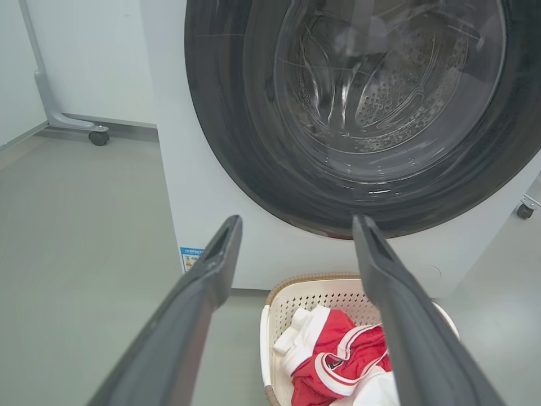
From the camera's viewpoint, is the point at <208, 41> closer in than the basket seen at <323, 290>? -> yes
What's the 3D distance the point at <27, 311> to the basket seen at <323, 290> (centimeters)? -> I'd say 59.5 centimeters.
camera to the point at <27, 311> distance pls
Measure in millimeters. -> Around 563 millimeters.
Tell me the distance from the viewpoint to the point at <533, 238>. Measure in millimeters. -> Somewhere near 976 millimeters.
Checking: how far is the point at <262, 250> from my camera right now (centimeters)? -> That's 53.0 centimeters.
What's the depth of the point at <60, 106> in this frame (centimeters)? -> The depth is 120.9 centimeters.
